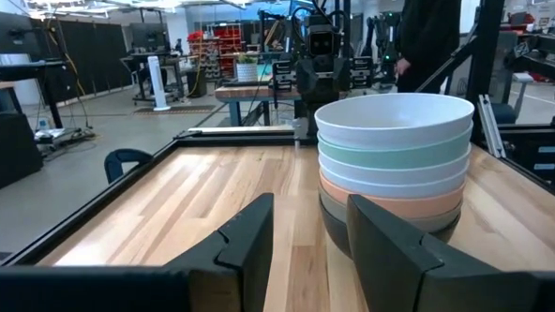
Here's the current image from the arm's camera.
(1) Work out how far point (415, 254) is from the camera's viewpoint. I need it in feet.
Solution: 0.2
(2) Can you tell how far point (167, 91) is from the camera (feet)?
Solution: 17.2
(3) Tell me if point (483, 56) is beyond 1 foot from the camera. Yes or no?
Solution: Yes.
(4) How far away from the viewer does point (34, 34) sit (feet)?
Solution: 10.9
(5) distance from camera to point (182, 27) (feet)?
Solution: 16.0
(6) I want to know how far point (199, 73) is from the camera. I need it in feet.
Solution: 16.4
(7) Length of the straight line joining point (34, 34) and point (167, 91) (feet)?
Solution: 6.8
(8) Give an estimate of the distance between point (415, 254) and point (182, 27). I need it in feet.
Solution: 17.9
